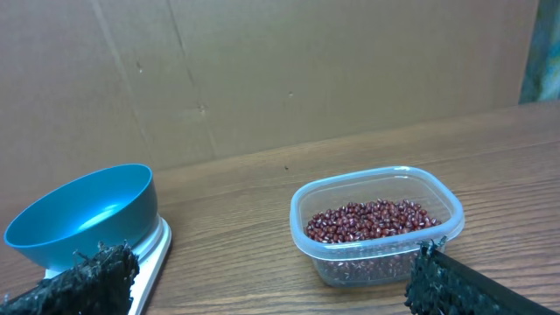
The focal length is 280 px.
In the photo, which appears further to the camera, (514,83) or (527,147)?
(514,83)

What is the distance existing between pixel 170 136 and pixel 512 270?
604 millimetres

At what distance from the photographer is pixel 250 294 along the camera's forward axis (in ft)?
0.994

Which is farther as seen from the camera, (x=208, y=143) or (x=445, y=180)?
(x=208, y=143)

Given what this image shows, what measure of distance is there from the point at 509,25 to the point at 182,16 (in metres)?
0.615

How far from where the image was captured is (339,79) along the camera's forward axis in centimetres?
57.4

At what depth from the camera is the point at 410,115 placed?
604 mm

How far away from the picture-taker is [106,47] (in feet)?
1.814

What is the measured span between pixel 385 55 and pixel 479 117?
0.231 m

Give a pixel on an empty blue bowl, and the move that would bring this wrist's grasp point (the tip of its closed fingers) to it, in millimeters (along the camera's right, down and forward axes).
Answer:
(83, 217), offset (-281, 54, 314)

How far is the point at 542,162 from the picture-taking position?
401mm

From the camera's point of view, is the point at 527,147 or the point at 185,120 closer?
the point at 527,147

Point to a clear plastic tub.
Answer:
(351, 257)

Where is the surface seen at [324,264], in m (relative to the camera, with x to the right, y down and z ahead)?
(0.043, 0.101, 0.262)

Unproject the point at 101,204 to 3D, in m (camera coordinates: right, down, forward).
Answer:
(-0.265, 0.073, 0.425)

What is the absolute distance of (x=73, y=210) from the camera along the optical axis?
40.4 cm

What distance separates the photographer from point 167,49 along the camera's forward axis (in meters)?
0.554

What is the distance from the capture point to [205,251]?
0.377 meters

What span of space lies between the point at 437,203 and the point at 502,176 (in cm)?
18.3
